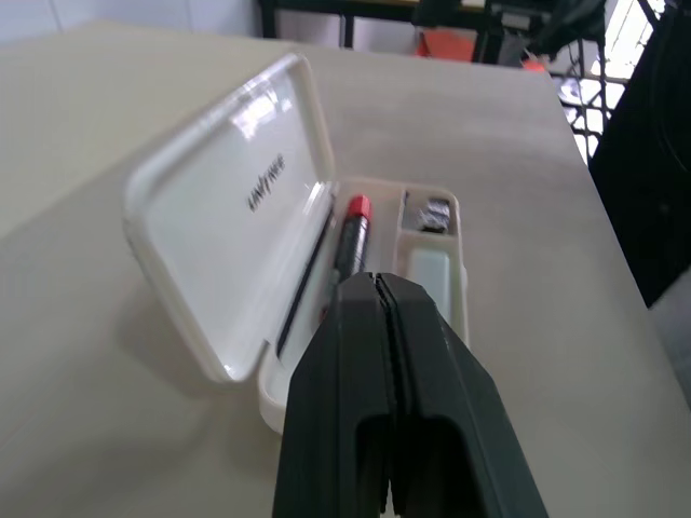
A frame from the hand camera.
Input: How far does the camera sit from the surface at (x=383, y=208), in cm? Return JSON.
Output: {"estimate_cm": 29.6}
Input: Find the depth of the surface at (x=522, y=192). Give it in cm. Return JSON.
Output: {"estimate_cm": 34.5}
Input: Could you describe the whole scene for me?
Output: A white case lies open on a light-coloured table, with a red-capped, dark-bodied pen or marker and a few small items in its compartments. The closed dark jaws of a gripper extend up from the bottom of the view. Behind the table are pale tiles, dark equipment, something orange-red and a bright window with bars.
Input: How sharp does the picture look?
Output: Somewhat soft and blurry
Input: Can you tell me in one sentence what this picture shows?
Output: A dark gripper reaches toward an open white case holding a few stationery-like items on a pale tabletop.
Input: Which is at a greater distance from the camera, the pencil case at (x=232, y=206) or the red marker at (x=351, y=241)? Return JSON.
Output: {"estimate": "red marker"}
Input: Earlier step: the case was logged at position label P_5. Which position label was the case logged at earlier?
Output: P_5
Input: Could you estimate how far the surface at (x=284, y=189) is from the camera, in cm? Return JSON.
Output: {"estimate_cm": 23.2}
